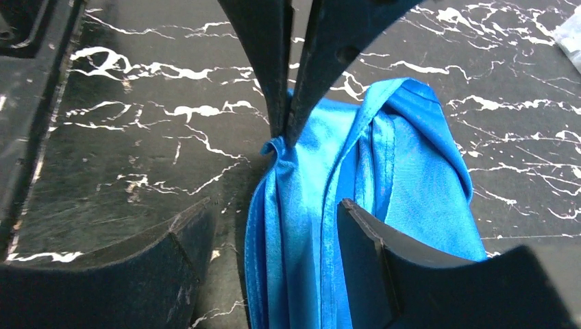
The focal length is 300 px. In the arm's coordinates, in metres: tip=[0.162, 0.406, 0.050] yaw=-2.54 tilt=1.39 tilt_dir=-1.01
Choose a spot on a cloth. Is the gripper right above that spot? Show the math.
Cloth: pixel (374, 155)
Going straight down, the gripper lands at: (270, 212)
Error right in the picture ≈ 0.069 m
Error up in the picture ≈ 0.046 m
Picture right, in the arm's axes = (cos(yaw), sin(yaw)) = (cos(-2.54), sin(-2.54)) = (-0.824, -0.566)
Picture up, in the arm's axes = (-sin(yaw), cos(yaw)) = (0.566, -0.824)
Move = error right * picture right + error up * picture up = 0.069 * (-0.824, -0.566) + 0.046 * (0.566, -0.824) = (-0.031, -0.077) m
Goal = tip + move = (0.162, 0.406) + (-0.031, -0.077) = (0.131, 0.329) m
Distance to move = sqrt((-0.031)^2 + (-0.077)^2) = 0.083 m
Lined up (within 0.02 m)? 0.083 >= 0.02, so no
